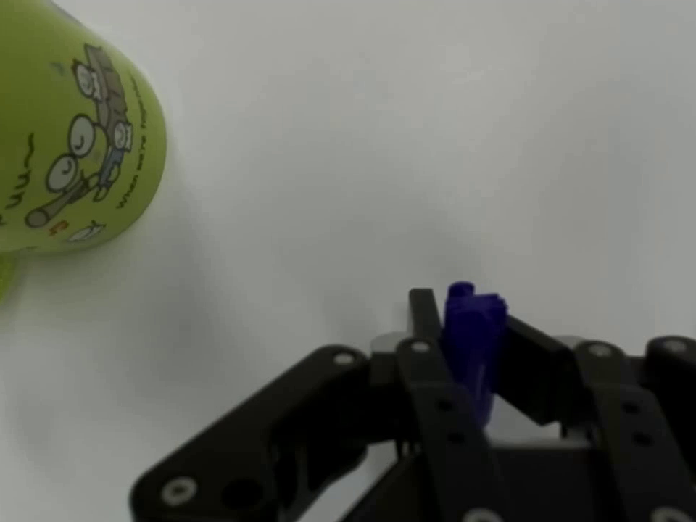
Prompt: Depth reading at the spot at (541, 225)?
Response: about 0.191 meters

Prompt: Tell me the distance between the camera and the spot at (420, 341).
Response: about 0.130 meters

Prompt: I need to know if the spot at (16, 44) is closer than 0.27 meters to the camera. Return a boolean.
Response: true

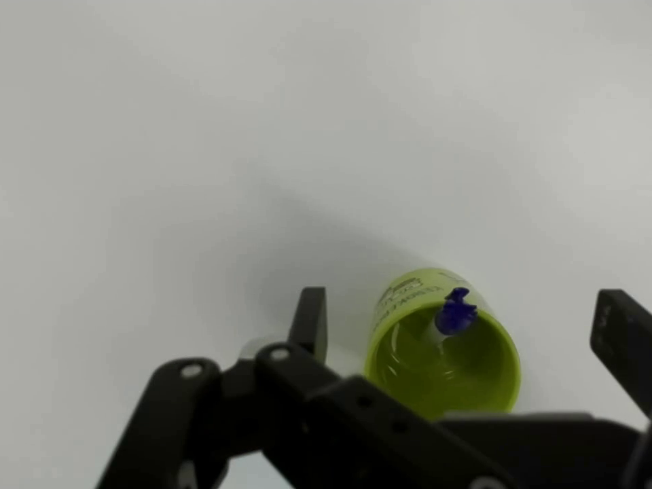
Prompt: Depth reading at the spot at (428, 466)?
Response: about 0.072 meters

Prompt: Tell me the distance between the camera and the spot at (553, 52).
Response: about 0.319 meters

Prompt: I need to know if the spot at (616, 308) is closer than 0.07 meters to the camera. Return a boolean.
Response: false

